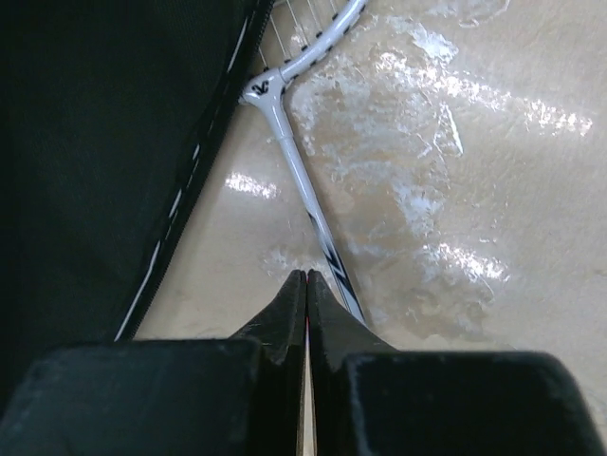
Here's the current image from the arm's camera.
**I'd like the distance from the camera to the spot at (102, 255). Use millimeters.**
about 206 millimeters

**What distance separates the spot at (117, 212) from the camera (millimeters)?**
about 196 millimeters

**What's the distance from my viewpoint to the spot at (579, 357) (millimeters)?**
about 195 millimeters

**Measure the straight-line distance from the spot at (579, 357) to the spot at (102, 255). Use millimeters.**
about 264 millimeters

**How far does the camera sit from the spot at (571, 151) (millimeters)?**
about 165 millimeters

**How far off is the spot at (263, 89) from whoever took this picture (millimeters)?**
about 172 millimeters

